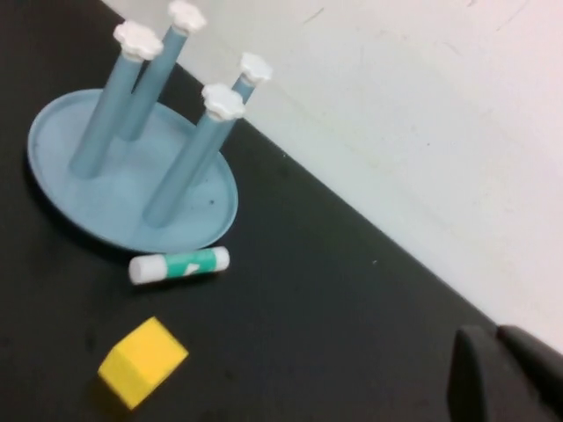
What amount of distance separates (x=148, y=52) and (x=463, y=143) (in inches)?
11.07

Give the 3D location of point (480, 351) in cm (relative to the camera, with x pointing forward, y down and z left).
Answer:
(9.9, 2.5, -3.8)

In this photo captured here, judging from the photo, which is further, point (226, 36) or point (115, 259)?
point (226, 36)

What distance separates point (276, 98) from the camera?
1.621ft

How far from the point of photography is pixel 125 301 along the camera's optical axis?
32.9 centimetres

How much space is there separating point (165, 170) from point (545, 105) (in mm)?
305

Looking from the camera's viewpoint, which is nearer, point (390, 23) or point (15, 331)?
point (15, 331)

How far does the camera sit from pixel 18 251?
1.016 feet

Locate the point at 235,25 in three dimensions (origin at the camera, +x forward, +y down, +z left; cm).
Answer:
(47.4, -17.1, 3.5)

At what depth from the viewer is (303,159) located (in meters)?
0.518

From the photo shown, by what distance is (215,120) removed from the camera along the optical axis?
0.323 meters

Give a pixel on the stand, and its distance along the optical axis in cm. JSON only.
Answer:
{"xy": [133, 189], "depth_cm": 38.0}

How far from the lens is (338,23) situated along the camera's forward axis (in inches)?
17.62

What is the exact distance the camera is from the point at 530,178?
1.506 feet

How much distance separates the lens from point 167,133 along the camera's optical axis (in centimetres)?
43.3

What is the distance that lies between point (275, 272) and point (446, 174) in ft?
0.611

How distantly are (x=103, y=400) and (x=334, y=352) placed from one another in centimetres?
17.6
